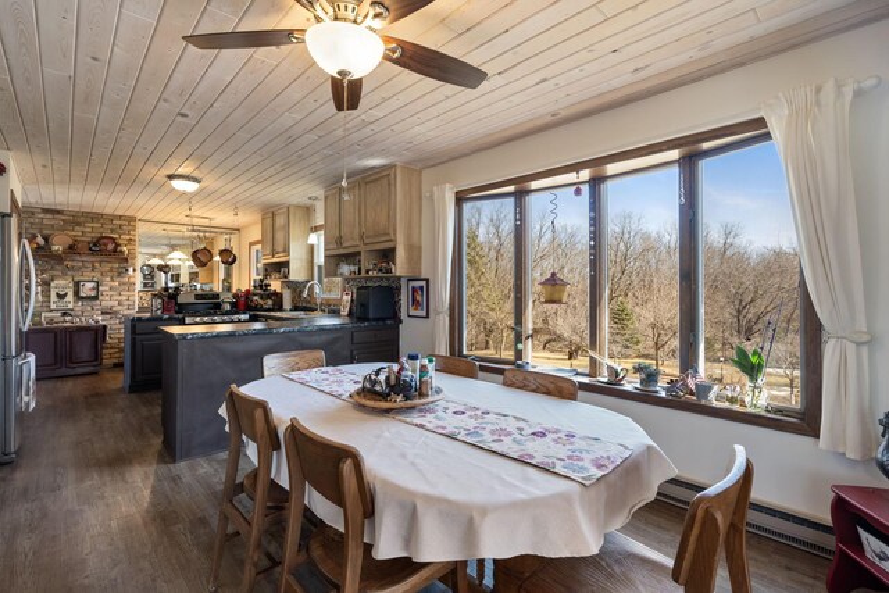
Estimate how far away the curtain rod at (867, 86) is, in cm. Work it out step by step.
Opposite edges: (853, 89), (882, 80)
True size ≈ 13.6 cm
Size in pixels = √((882 − 853)² + (89 − 80)²) = 30 px
Focal length ≈ 410 px
Depth = focal length × true size / size in pixels = 410 × 13.6 / 30 = 185.9 cm
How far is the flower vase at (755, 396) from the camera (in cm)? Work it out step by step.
Opposite edges: (759, 383), (759, 409)
True size ≈ 14.7 cm
Size in pixels = 409 − 383 = 26 px
Depth = focal length × true size / size in pixels = 410 × 14.7 / 26 = 231.8 cm
